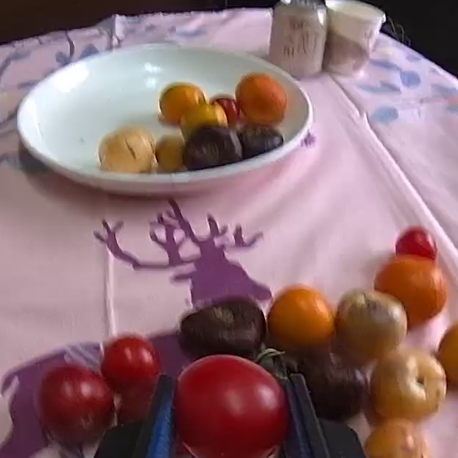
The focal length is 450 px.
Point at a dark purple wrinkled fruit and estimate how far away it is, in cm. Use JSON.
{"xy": [212, 146], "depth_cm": 30.9}
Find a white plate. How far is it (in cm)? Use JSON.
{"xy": [101, 93], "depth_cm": 41.5}
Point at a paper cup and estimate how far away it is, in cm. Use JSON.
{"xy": [355, 23], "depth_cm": 43.9}
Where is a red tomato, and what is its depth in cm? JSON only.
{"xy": [228, 406], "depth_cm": 10.7}
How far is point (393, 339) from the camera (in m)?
0.225
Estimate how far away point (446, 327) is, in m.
0.266
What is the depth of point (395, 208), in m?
0.339
